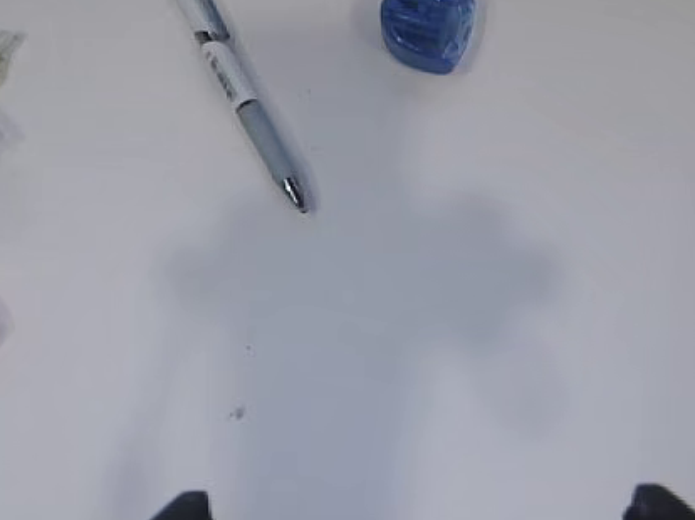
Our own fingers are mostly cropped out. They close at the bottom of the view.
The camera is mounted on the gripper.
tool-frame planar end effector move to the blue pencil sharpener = Right: 12 mm / up: 52 mm
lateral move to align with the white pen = Left: 52 mm
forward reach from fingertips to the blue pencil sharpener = 294 mm
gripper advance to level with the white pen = 268 mm
